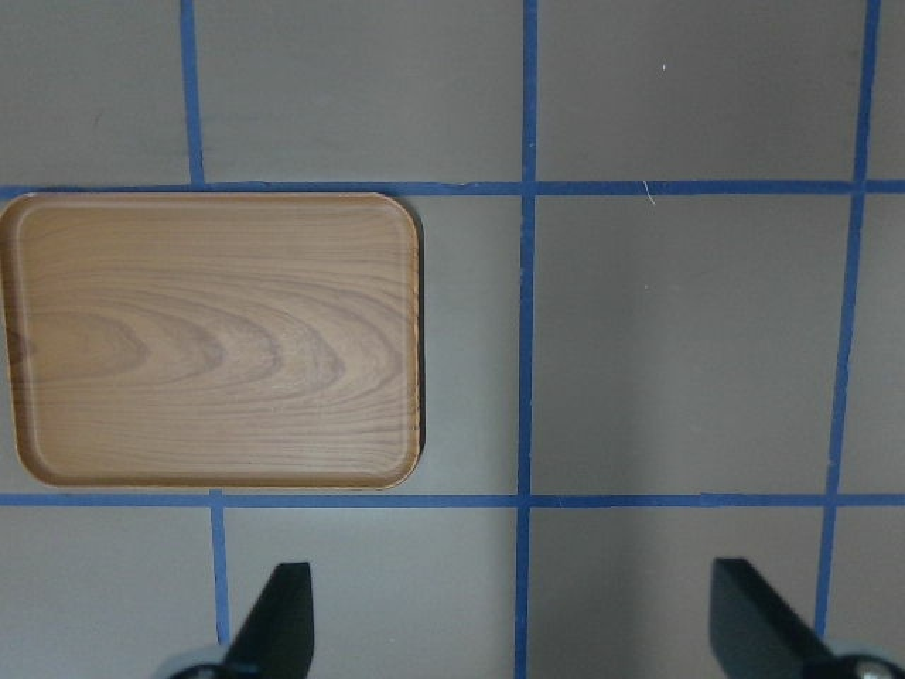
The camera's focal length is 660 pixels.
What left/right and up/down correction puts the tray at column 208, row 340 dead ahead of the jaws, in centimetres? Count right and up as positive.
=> (-20.2, 2.1)
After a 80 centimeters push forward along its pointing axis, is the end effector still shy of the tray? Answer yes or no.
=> No
